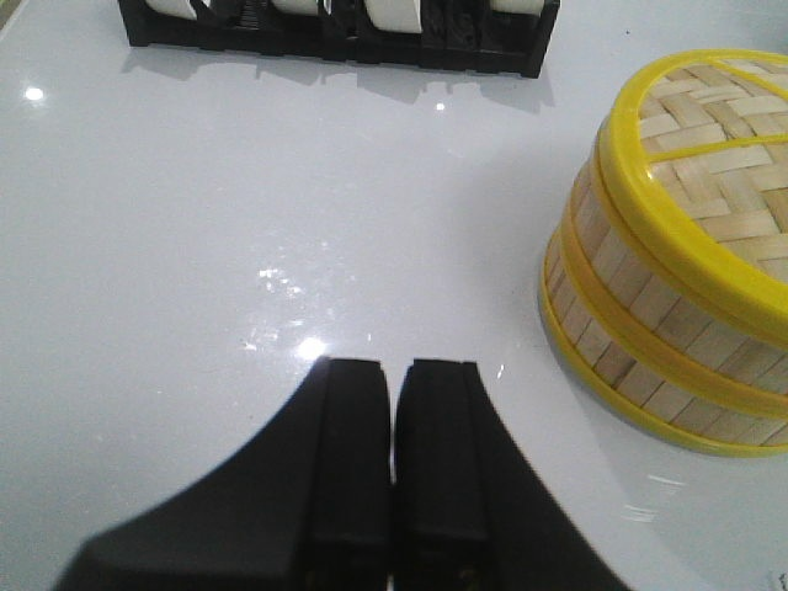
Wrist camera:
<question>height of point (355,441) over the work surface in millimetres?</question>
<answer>263 mm</answer>
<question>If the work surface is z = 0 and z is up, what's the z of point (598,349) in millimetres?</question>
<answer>37 mm</answer>
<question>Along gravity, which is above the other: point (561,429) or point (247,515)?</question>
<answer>point (247,515)</answer>
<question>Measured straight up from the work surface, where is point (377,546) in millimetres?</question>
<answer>274 mm</answer>
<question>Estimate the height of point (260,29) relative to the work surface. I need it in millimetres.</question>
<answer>24 mm</answer>
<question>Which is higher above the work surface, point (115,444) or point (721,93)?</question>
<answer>point (721,93)</answer>
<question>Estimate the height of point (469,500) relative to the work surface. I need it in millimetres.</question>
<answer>271 mm</answer>
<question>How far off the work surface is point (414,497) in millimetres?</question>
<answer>271 mm</answer>
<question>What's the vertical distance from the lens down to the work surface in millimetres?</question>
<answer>350 mm</answer>
